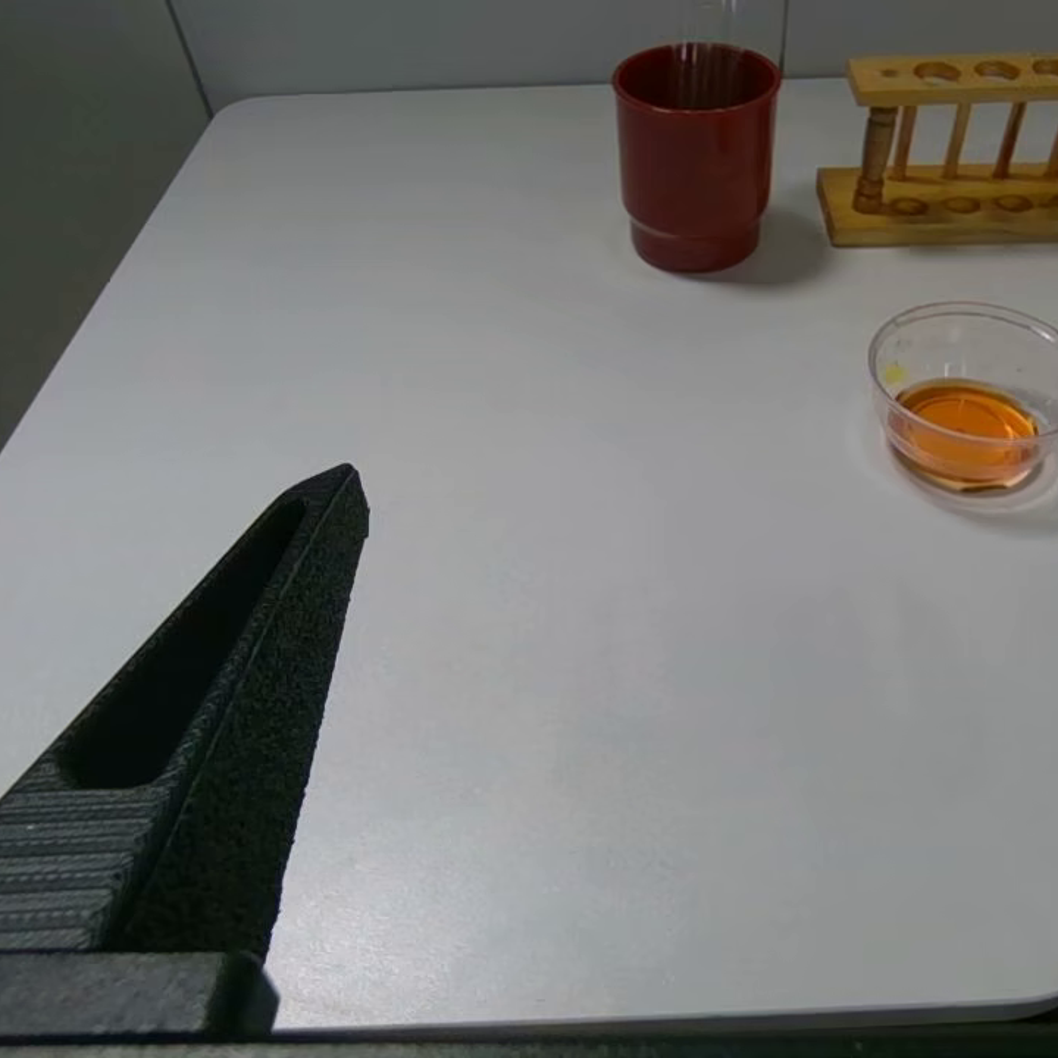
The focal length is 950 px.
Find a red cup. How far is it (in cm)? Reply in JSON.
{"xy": [697, 149], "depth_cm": 44.4}
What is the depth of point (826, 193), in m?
0.53
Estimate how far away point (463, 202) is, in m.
0.55
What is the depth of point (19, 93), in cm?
66.7
